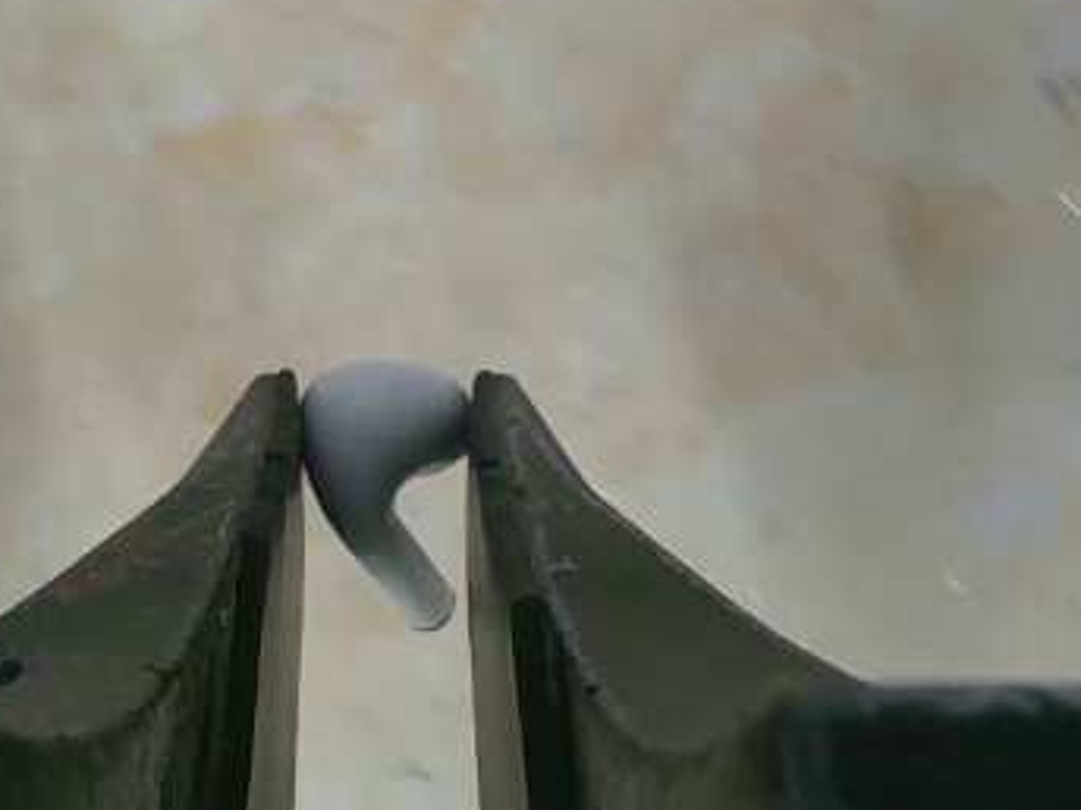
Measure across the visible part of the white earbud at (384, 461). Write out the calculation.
True size ≈ 2.5 cm
Endpoints: (384, 362), (384, 588)
Size in the image = 588 - 362 = 226 px
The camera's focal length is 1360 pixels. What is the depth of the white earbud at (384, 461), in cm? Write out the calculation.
Distance from the camera = focal length * true size / size in the image = 1360 * 2.5 / 226 = 15.0 cm
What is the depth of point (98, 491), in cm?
28.6
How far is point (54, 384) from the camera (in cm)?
29.2
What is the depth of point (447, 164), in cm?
23.0
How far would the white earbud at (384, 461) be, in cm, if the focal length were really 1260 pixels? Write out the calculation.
Distance from the camera = focal length * true size / size in the image = 1260 * 2.5 / 226 = 13.9 cm
